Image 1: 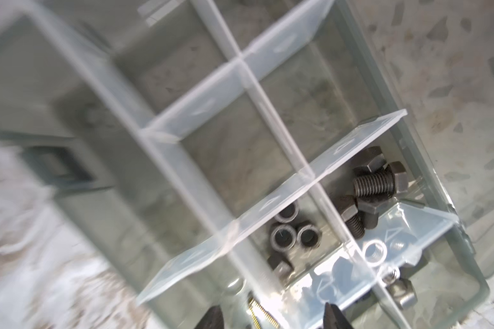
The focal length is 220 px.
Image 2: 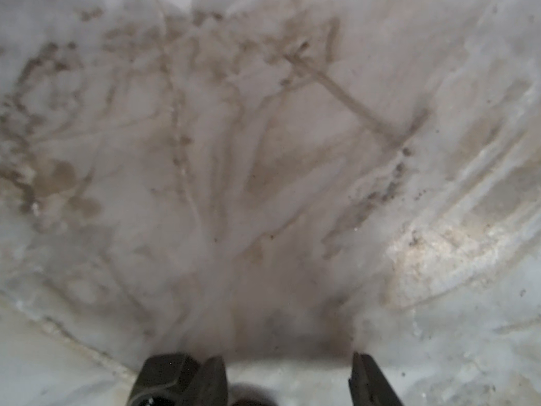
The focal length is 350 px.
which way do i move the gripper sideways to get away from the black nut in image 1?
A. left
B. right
A. left

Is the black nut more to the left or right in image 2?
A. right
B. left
B. left

